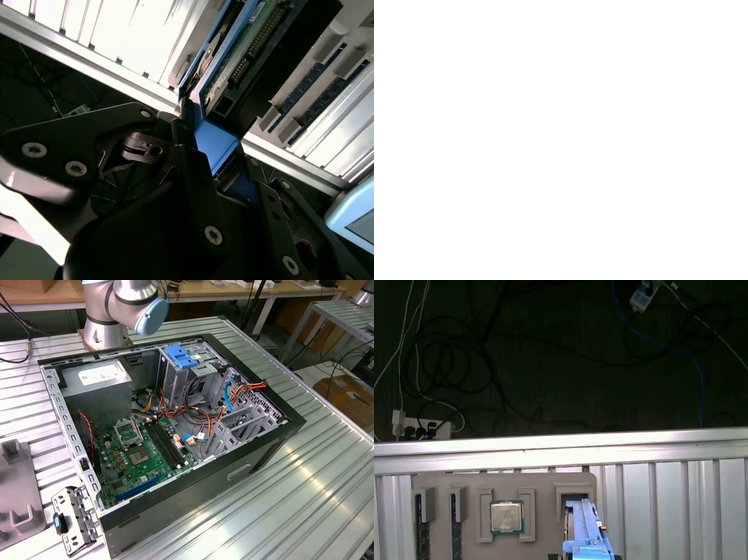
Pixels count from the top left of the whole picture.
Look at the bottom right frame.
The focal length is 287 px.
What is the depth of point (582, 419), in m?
1.166
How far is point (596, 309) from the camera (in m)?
1.154
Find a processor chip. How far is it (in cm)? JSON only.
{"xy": [507, 516], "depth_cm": 31.2}
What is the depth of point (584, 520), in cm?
19.6
